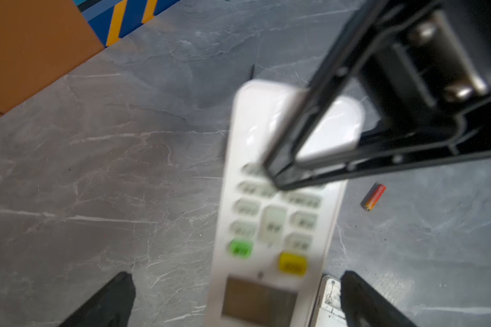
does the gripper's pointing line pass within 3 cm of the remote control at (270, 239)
Yes

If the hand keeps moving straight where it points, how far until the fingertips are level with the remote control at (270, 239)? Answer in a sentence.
Along the gripper's pointing direction, the remote control at (270, 239) lies ahead of the fingertips by 1.5 cm.

